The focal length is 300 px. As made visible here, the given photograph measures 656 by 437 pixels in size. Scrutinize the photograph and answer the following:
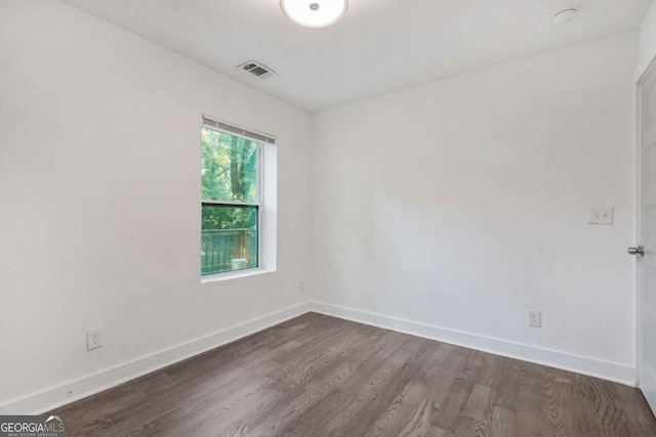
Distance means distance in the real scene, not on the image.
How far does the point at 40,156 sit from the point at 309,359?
226 centimetres

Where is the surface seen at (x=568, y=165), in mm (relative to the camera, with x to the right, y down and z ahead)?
(1818, -403, 2289)

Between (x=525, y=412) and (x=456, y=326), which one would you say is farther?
(x=456, y=326)

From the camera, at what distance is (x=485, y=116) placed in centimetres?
262

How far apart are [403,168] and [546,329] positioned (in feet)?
5.95

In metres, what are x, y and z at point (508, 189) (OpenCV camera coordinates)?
(1.51, -0.24, 2.52)

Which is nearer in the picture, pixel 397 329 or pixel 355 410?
pixel 355 410

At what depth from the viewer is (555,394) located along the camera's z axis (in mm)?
1976

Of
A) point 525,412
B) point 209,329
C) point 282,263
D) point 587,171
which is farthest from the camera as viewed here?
point 282,263

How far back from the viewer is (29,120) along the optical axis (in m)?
1.73

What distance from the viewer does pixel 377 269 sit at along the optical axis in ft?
10.7

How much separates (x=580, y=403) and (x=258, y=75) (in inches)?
135

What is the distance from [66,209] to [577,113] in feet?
11.7

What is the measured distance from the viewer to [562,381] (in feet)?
7.00

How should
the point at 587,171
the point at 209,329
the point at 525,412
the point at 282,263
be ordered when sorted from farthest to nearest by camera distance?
1. the point at 282,263
2. the point at 209,329
3. the point at 587,171
4. the point at 525,412

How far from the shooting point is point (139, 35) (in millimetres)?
2180

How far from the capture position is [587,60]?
2227mm

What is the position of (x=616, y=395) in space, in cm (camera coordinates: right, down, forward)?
(187, 115, 196)

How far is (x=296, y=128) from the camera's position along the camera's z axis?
3580mm

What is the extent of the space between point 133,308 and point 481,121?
3.15 meters

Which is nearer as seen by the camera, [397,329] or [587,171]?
[587,171]

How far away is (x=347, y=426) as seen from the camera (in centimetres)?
169

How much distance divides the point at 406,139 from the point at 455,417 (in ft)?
7.69
